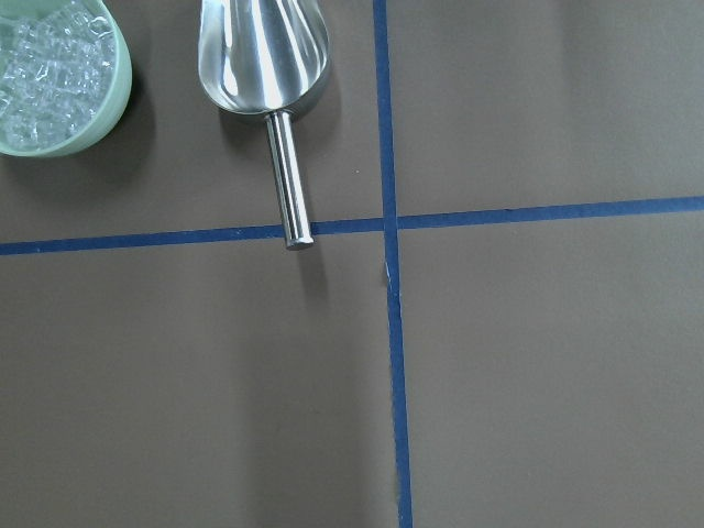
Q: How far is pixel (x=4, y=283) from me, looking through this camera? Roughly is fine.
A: Roughly 0.42 metres.
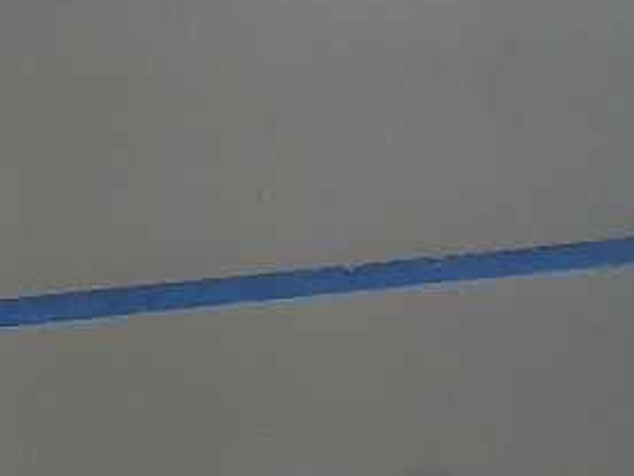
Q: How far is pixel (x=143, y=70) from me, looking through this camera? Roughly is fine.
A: Roughly 0.38 metres.
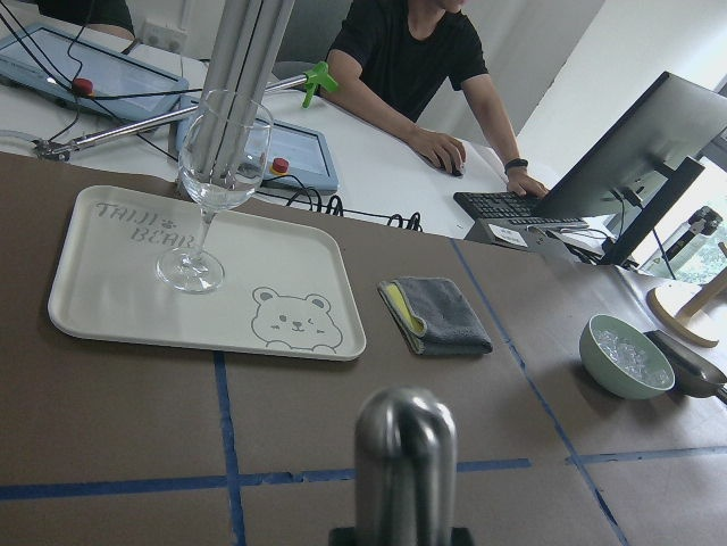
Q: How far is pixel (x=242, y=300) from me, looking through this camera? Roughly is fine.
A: Roughly 0.56 metres.
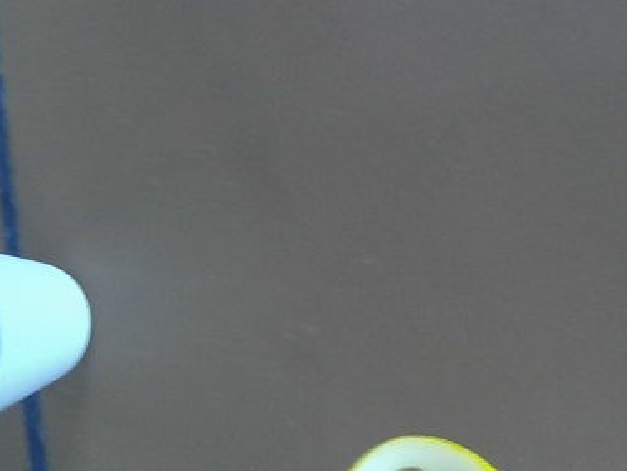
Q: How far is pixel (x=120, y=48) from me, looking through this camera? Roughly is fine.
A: Roughly 0.38 metres.
